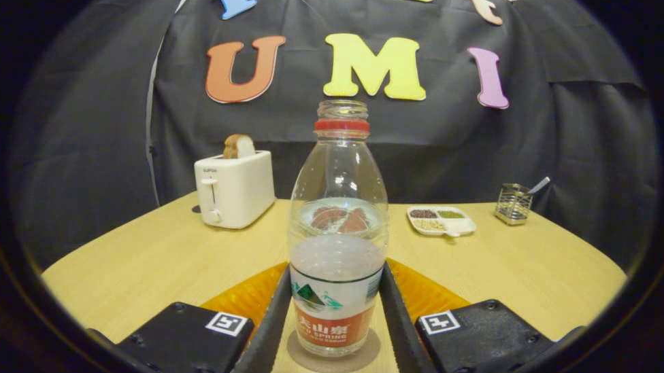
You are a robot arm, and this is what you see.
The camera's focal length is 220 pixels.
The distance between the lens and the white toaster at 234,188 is 42.2 centimeters.
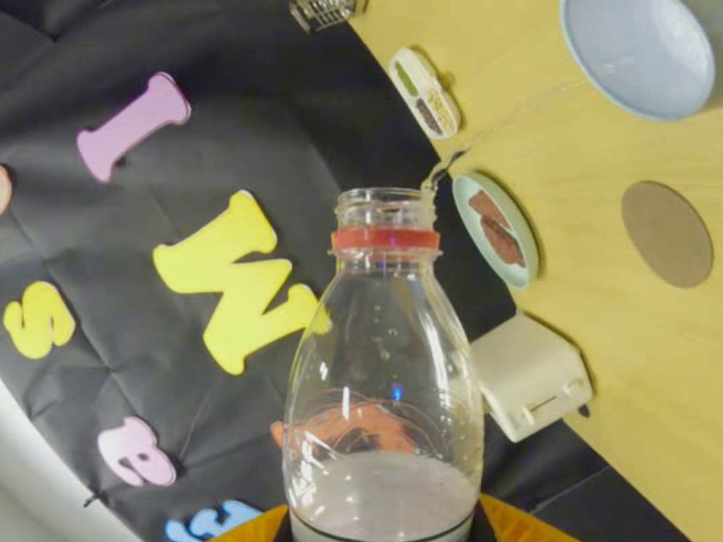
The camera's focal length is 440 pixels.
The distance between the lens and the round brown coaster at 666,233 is 28.1 centimeters.
